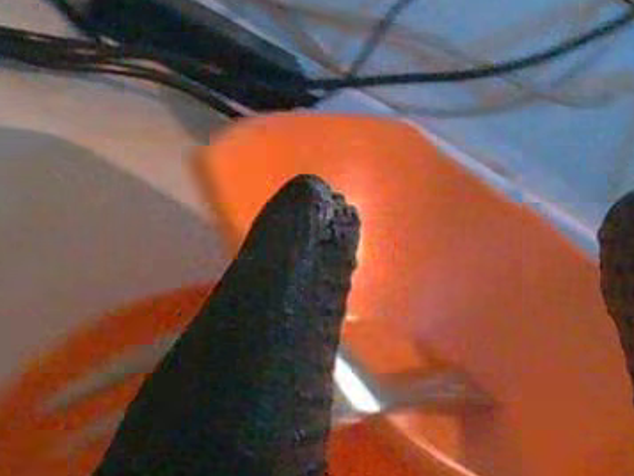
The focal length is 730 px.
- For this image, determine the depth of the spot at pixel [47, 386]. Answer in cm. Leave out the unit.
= 16.1
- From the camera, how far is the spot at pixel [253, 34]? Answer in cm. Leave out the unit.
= 45.6
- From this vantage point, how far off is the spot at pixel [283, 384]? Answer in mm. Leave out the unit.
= 67
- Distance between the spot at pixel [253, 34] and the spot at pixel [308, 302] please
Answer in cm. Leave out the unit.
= 40.5
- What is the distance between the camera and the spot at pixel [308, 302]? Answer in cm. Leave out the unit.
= 7.7
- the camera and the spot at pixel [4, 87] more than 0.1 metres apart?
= Yep
